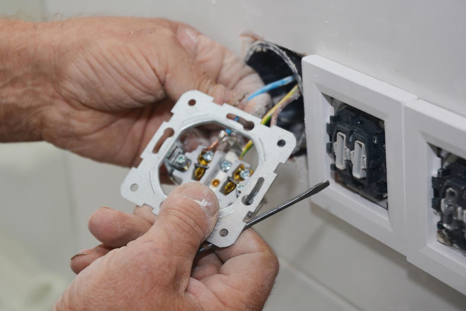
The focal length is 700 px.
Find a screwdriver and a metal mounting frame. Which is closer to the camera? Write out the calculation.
Screwdriver: at (272, 212), depth ≈ 31.0 cm
Metal mounting frame: at (202, 115), depth ≈ 34.4 cm
Compare the depths: 31.0 < 34.4
Answer: screwdriver
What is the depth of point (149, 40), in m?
0.38
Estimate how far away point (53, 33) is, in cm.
39.4
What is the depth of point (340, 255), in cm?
35.4
